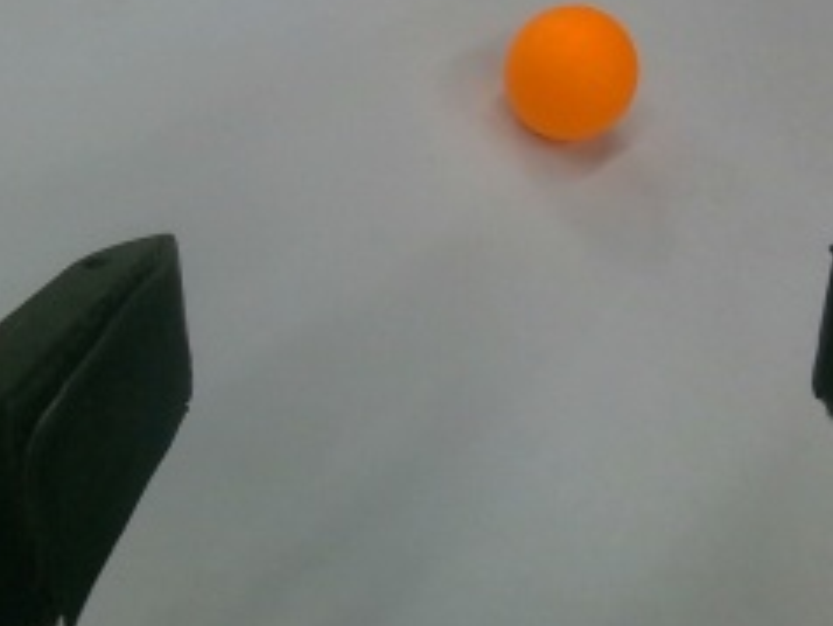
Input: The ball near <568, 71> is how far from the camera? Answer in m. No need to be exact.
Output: about 0.21 m
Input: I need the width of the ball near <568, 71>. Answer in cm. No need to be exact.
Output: about 4 cm
